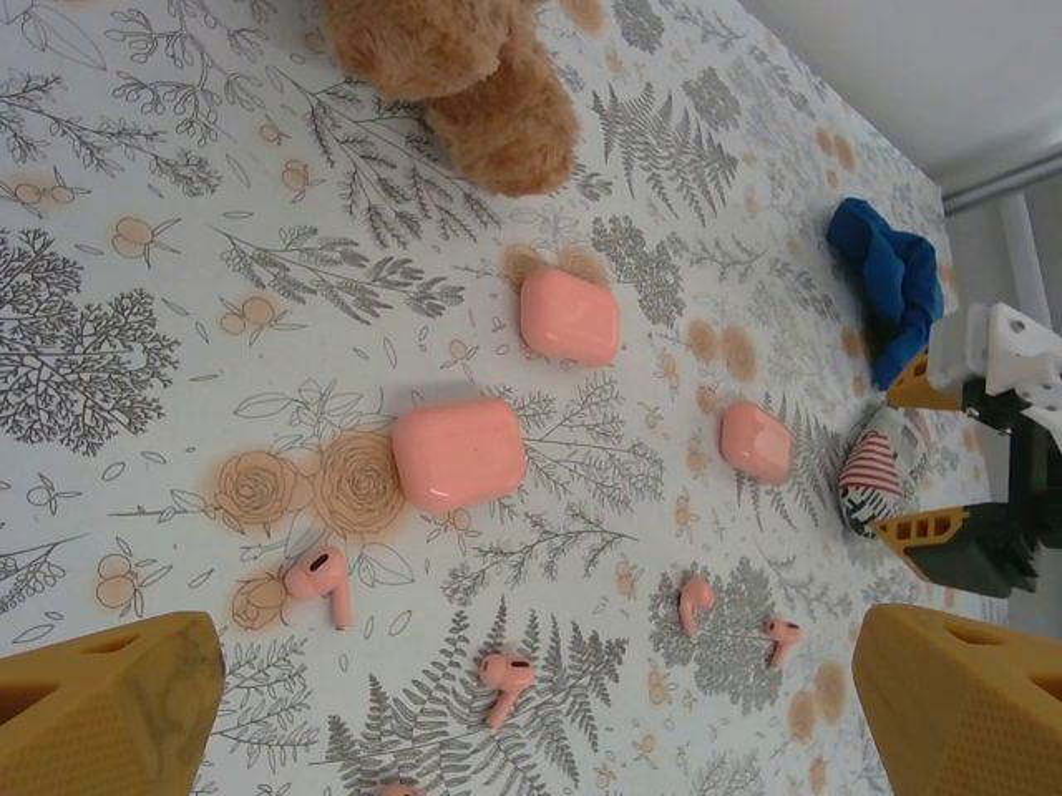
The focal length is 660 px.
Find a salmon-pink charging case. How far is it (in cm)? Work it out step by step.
Position in the image: (458, 451)
Opposite edges: (452, 404), (466, 504)
Size in pixels = sqrt((466 - 452)^2 + (504 - 404)^2) = 101 px
Physical size: about 4.2 cm
Distance = focal length * physical size / size in pixels = 660 * 4.2 / 101 = 27.4 cm
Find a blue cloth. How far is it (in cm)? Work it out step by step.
Position in the image: (893, 264)
Opposite edges: (863, 294), (937, 270)
Size in pixels = sqrt((937 - 863)^2 + (294 - 270)^2) = 78 px
Physical size: about 6.4 cm
Distance = focal length * physical size / size in pixels = 660 * 6.4 / 78 = 54.2 cm
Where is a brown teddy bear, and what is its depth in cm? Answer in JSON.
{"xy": [467, 57], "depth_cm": 22.0}
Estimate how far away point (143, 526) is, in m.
0.21
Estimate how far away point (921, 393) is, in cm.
40.2
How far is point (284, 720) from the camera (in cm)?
22.6
